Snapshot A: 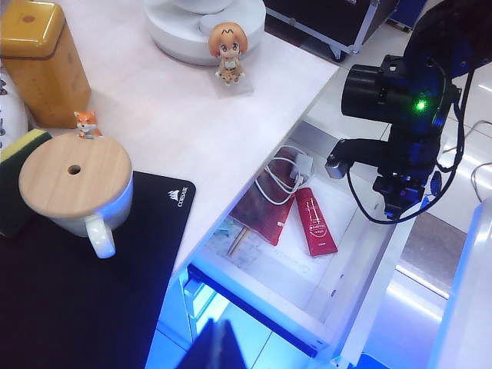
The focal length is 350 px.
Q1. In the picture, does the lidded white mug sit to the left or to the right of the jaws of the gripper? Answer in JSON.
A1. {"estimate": "left"}

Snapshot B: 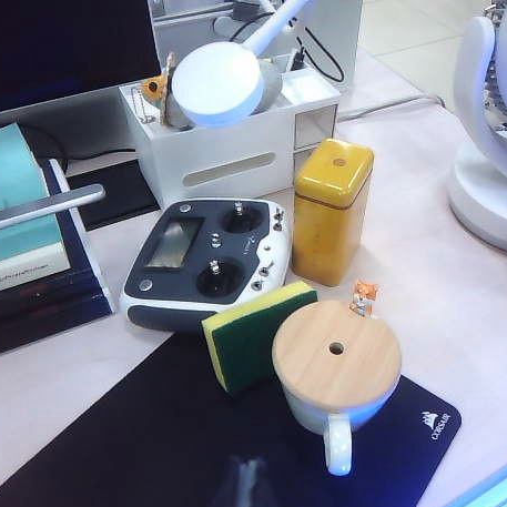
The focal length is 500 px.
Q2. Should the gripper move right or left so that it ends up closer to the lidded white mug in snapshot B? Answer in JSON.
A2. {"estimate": "right"}

